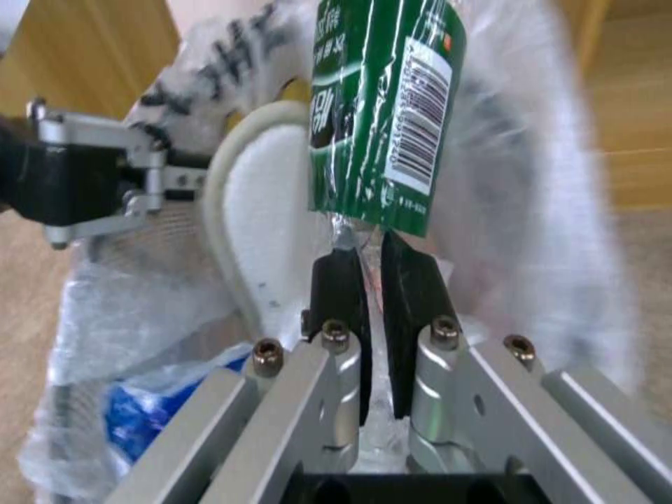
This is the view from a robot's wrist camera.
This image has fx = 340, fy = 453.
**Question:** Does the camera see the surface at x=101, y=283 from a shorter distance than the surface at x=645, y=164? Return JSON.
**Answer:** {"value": true}

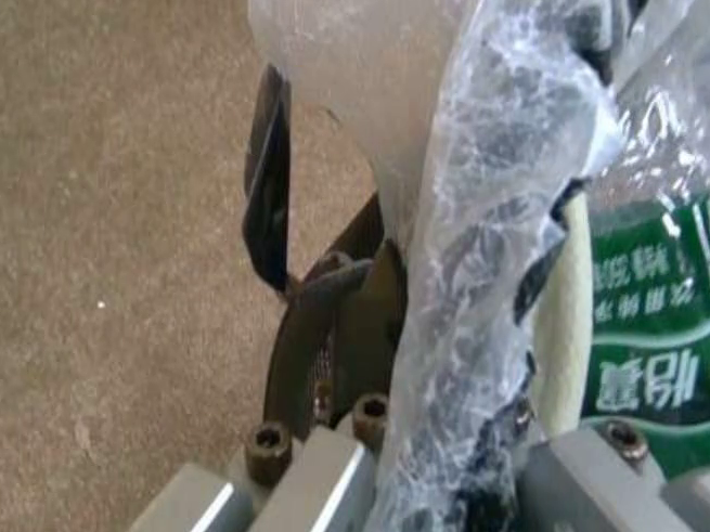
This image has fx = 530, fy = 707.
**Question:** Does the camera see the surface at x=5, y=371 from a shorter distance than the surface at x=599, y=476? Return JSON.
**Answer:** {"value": false}

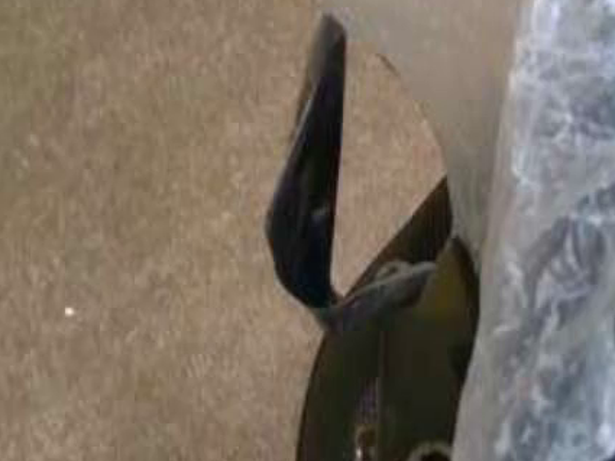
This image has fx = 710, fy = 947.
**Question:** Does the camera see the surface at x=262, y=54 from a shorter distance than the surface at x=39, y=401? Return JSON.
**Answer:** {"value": false}

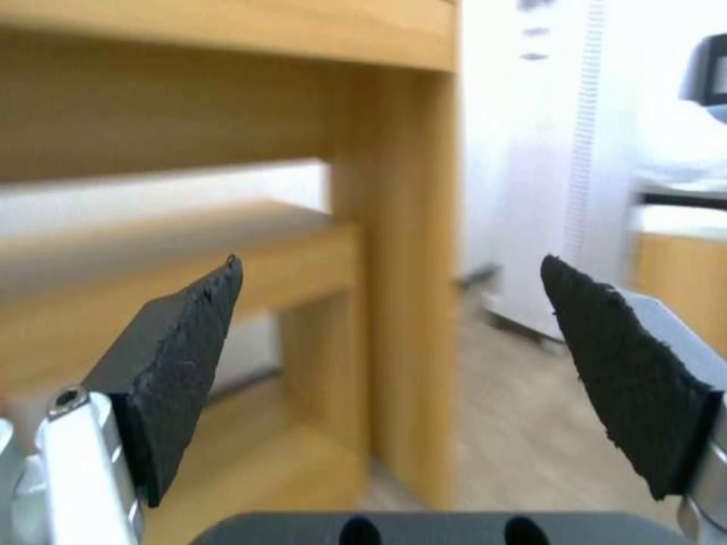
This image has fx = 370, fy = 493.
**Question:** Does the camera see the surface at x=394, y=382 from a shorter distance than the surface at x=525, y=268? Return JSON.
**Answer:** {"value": true}

